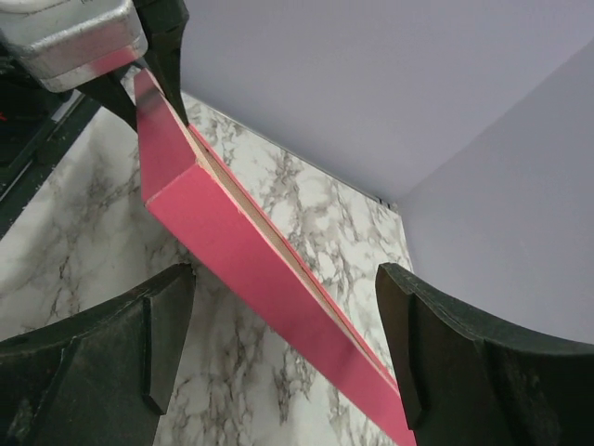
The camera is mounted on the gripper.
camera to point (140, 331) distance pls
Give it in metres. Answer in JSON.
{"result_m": 0.099}
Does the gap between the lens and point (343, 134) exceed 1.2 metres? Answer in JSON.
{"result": false}
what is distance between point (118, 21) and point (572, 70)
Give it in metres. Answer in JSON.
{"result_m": 0.858}
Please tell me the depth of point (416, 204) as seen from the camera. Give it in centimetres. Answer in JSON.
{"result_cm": 94.6}
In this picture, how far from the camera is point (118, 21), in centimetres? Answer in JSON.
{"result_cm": 11.7}
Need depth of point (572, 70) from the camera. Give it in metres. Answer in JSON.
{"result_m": 0.698}
